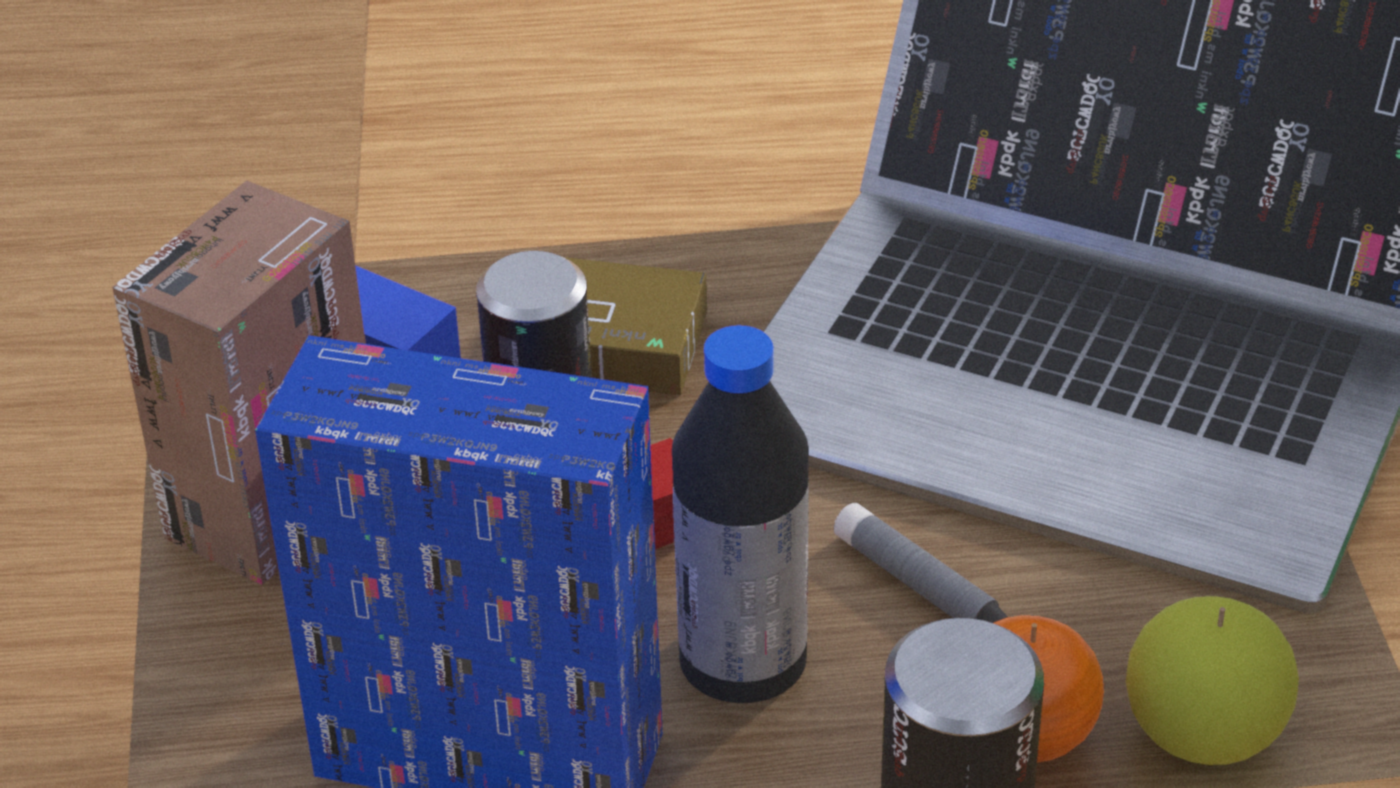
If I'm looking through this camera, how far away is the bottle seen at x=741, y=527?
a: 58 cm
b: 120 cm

b

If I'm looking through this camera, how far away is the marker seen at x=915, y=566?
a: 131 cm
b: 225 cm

a

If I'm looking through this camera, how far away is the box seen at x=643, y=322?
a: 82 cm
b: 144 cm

b

